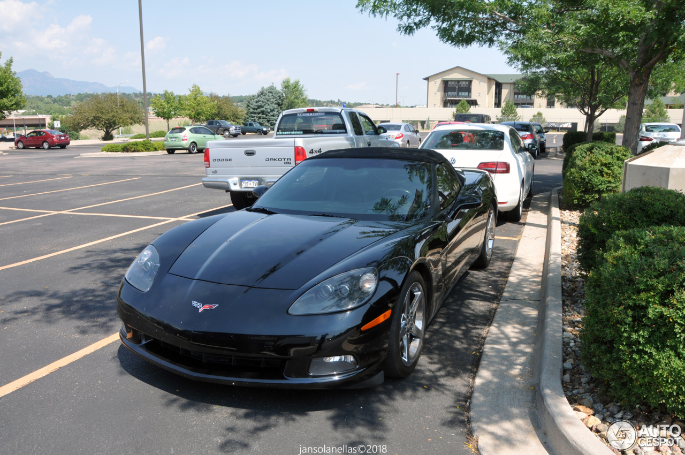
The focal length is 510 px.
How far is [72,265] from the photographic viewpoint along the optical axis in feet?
20.5

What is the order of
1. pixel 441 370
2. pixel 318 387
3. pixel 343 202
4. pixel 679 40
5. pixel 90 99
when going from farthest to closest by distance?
pixel 90 99 > pixel 679 40 > pixel 343 202 > pixel 441 370 > pixel 318 387

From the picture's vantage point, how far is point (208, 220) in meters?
4.33

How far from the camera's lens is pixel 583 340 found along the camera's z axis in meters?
3.13

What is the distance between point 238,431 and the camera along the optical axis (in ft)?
9.52

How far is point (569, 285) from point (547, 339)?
1.79m

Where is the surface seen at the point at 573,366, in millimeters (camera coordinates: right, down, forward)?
(1616, 972, 3561)

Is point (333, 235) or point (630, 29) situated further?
point (630, 29)

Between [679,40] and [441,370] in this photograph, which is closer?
[441,370]

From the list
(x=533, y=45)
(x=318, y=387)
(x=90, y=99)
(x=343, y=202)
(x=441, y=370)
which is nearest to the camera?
(x=318, y=387)

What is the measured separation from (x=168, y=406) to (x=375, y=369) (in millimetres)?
1302

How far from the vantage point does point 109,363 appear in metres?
3.72

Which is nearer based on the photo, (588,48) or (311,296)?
(311,296)

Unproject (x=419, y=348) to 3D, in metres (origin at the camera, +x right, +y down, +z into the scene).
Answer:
(0.56, 0.88, 3.69)

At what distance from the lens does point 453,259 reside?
453 centimetres

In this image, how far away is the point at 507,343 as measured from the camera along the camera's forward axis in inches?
162

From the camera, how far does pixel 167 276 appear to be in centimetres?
343

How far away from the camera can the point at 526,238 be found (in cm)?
765

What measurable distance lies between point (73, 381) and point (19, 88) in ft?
158

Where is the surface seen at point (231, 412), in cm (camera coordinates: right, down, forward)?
(-67, 112, 308)

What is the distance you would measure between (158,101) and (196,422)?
68191mm

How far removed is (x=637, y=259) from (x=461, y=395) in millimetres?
1372

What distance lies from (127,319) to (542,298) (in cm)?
374
